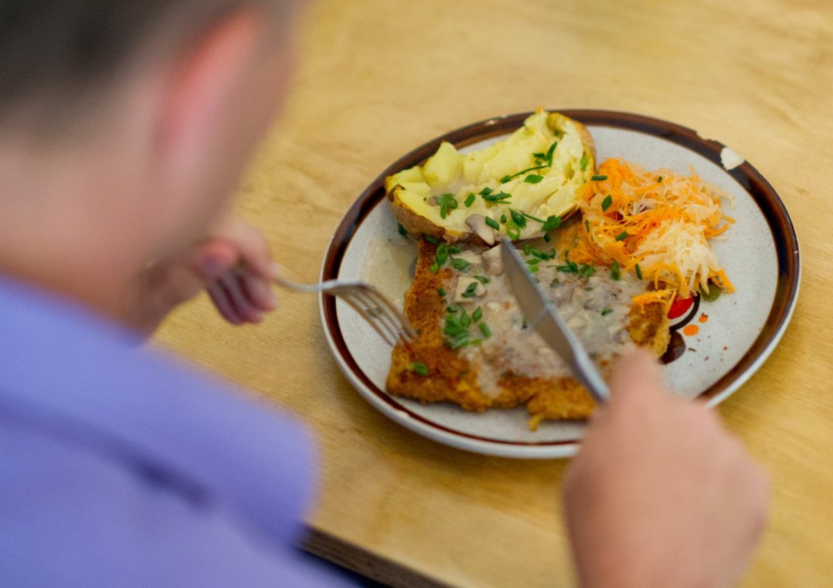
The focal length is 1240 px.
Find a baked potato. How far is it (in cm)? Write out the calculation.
Location: (496, 183)
Edge pixels: (395, 213), (595, 155)
Size in the image = √((595 - 395)² + (213 - 155)²) = 208 px
Physical size ≈ 12.2 cm
Distance from the camera = focal length · physical size / size in the image = 1240 · 12.2 / 208 = 72.7 cm
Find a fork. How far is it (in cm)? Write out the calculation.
Location: (362, 306)
Edge pixels: (275, 276), (416, 333)
Size in the image = √((416 - 275)² + (333 - 276)²) = 152 px
Physical size ≈ 7.9 cm
Distance from the camera = focal length · physical size / size in the image = 1240 · 7.9 / 152 = 64.4 cm
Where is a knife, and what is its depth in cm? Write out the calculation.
Location: (550, 322)
Edge pixels: (500, 241), (604, 401)
Size in the image = √((604 - 500)² + (401 - 241)²) = 191 px
Physical size ≈ 9.1 cm
Distance from the camera = focal length · physical size / size in the image = 1240 · 9.1 / 191 = 59.1 cm
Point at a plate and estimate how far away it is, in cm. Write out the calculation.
Location: (692, 354)
Edge pixels: (325, 324), (795, 250)
Size in the image = √((795 - 325)² + (324 - 250)²) = 476 px
Physical size ≈ 25.4 cm
Distance from the camera = focal length · physical size / size in the image = 1240 · 25.4 / 476 = 66.2 cm
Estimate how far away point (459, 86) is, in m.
0.863
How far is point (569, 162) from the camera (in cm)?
73.0
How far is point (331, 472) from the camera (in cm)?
62.8
